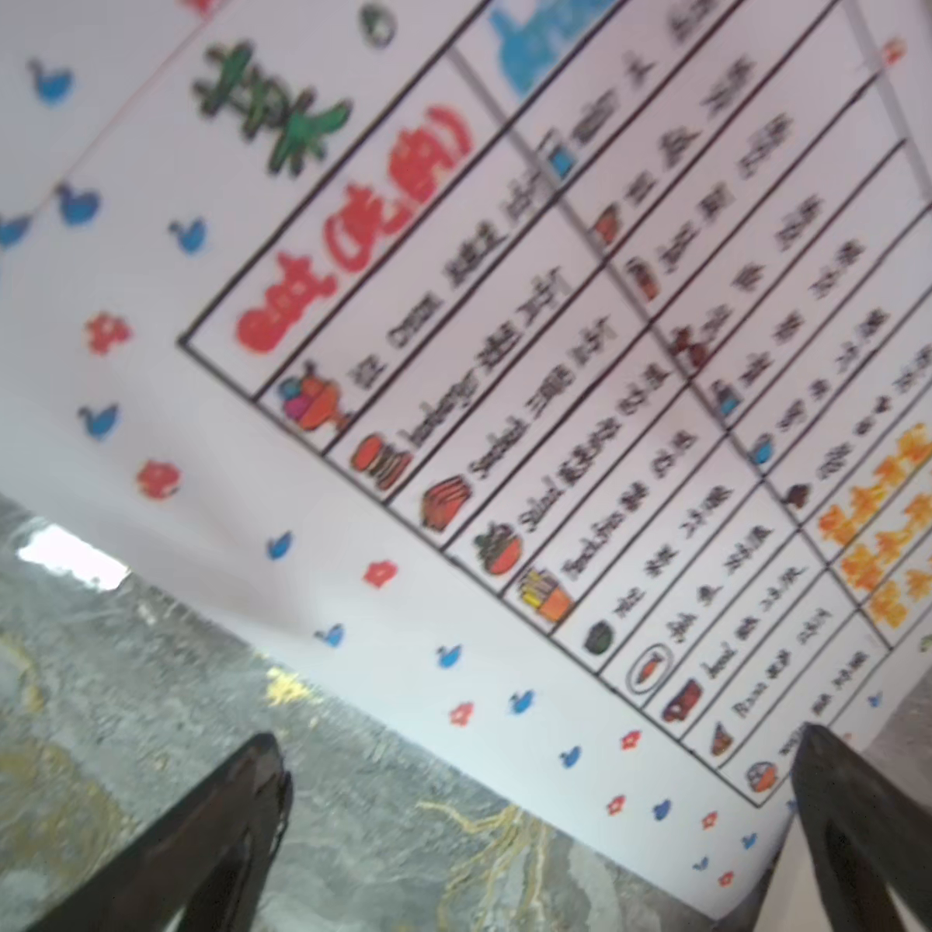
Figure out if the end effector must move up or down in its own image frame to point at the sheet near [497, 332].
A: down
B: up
B: up
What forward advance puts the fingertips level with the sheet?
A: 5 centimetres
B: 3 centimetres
A: 5 centimetres
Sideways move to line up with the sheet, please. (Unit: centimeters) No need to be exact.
Left by 1 centimetre.
